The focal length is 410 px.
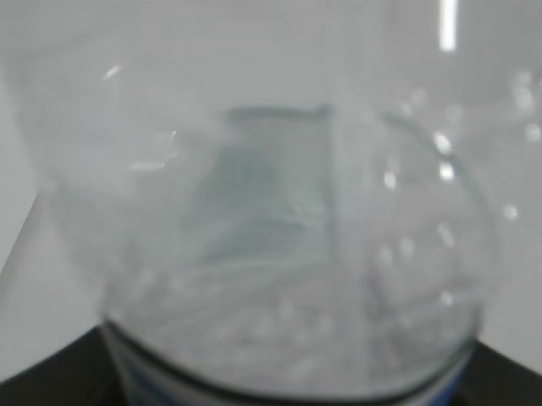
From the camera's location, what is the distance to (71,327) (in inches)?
15.35

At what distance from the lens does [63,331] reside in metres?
0.39

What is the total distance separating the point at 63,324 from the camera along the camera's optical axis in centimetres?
39.3

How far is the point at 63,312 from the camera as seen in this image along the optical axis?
0.40m

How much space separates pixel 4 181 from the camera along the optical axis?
436mm

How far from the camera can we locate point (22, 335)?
0.39 metres

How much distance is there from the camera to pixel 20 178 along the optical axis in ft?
1.51

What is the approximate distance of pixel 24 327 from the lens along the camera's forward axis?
39.5 centimetres

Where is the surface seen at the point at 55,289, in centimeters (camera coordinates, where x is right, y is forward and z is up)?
(-21.7, 41.8, -10.2)

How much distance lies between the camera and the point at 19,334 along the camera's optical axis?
39.1 centimetres
